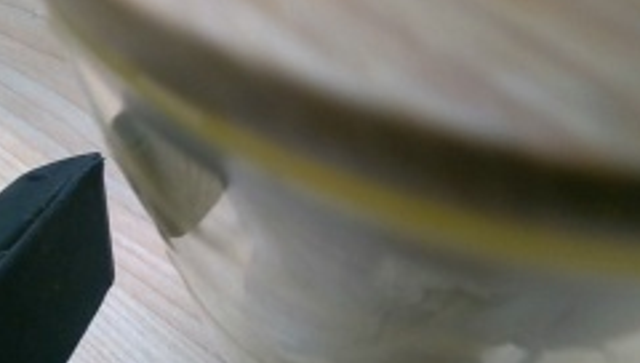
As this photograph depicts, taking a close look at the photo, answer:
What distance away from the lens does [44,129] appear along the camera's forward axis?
0.648 feet

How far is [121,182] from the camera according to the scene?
0.619 ft

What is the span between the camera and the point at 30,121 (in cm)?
19.9

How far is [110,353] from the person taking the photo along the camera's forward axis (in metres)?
0.164

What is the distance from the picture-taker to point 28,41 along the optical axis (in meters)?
0.216

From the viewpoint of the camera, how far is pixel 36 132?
197 mm

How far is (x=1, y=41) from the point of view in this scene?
0.215m

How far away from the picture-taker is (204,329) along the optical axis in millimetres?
168

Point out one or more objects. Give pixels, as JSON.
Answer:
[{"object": "jar", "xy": [433, 217]}]
